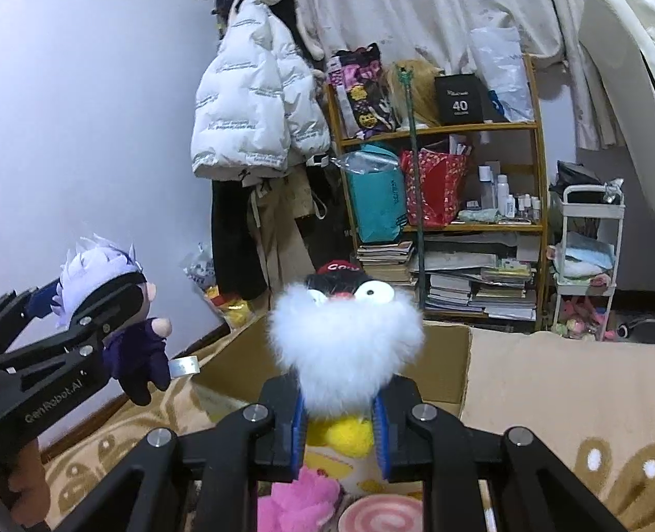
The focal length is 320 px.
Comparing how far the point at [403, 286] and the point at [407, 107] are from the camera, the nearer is the point at [407, 107].
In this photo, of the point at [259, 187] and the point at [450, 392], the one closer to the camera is the point at [450, 392].
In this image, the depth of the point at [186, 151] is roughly 1177 mm.
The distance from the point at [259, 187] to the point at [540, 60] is 1093 mm.
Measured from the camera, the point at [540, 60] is 723 mm away.
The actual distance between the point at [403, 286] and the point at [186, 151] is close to 1025 mm.
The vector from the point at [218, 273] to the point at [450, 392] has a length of 993 mm.
